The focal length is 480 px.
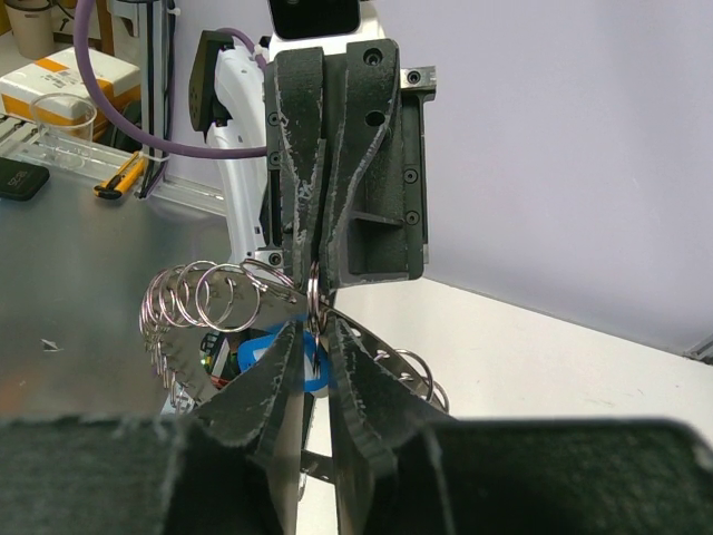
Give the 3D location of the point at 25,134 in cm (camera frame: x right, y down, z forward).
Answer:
(-54.5, -21.9, 74.7)

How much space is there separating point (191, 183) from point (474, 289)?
0.51m

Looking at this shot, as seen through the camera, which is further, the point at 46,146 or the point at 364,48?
the point at 46,146

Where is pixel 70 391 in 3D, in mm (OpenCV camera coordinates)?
(-311, 135, 497)

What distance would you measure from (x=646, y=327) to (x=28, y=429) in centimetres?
100.4

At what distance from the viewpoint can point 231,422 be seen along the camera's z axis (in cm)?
7.2

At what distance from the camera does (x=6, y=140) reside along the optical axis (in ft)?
2.38

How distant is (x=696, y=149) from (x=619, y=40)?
193 millimetres

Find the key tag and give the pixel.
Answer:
(257, 349)

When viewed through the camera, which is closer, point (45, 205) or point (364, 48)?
point (364, 48)

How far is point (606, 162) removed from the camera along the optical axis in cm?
68.3

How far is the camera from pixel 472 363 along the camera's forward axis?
0.70 metres

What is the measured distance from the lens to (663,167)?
0.68 m

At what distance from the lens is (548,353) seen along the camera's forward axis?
0.76 meters

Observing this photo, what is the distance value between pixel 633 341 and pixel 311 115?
2.927 ft

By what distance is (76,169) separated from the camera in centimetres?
72.3

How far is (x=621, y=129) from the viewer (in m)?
0.65

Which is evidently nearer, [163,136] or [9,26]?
[163,136]

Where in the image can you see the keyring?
(199, 299)
